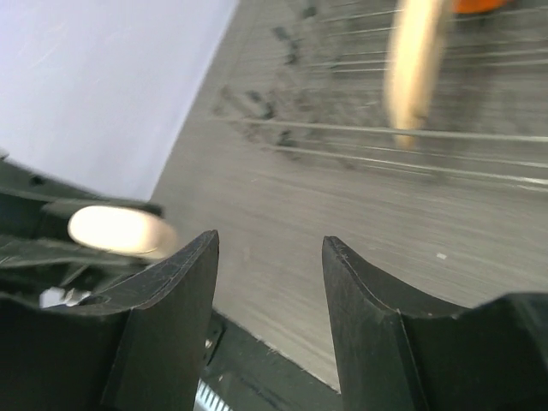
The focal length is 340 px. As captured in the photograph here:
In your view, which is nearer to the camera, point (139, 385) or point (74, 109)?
point (139, 385)

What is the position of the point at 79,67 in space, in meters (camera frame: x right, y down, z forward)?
(-0.373, -0.262, 0.632)

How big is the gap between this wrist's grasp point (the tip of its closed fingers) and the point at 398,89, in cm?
19.1

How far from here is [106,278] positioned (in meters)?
0.22

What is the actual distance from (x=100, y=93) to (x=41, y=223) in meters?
0.54

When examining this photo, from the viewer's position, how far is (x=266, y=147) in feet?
1.89

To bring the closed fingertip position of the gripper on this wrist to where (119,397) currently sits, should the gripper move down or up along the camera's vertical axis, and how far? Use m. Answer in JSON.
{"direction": "down", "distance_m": 0.019}

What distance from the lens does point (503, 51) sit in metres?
0.40

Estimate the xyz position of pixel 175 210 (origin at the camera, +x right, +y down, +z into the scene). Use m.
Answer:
(-0.197, 0.010, 0.665)

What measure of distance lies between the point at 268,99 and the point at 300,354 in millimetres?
426

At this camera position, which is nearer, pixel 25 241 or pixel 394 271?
pixel 25 241

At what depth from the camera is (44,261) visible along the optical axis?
18.9 centimetres

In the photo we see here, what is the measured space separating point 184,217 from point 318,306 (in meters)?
0.33

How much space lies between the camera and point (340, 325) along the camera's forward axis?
10.9cm

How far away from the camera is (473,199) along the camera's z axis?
0.37 m

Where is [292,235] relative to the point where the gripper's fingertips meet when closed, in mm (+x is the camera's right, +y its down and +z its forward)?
(28, 26, 341)

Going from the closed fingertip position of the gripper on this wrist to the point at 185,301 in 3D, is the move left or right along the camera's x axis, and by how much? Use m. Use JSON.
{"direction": "left", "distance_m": 0.023}

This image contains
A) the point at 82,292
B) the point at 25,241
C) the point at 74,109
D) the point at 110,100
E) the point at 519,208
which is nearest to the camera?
the point at 25,241

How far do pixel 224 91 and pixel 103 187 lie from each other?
33.4 cm

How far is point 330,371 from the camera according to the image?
39.9 centimetres

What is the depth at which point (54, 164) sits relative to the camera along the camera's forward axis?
64.1cm

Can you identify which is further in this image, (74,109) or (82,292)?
(74,109)

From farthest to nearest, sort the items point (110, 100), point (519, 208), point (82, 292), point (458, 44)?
point (110, 100) → point (458, 44) → point (519, 208) → point (82, 292)

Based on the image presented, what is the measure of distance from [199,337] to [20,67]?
67.2 centimetres

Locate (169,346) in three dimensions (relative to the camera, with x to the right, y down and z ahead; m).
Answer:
(-0.026, 0.035, 0.083)

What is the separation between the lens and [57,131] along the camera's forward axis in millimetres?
631

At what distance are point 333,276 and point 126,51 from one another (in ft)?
2.43
